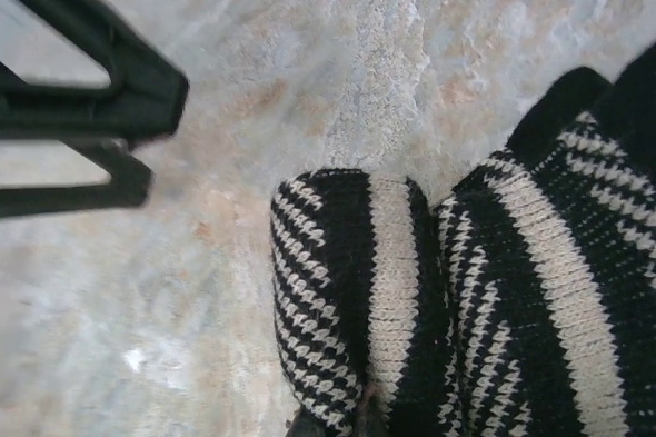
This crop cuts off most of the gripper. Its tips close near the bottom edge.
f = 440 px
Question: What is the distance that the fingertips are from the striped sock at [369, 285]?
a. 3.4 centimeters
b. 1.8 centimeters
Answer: a.

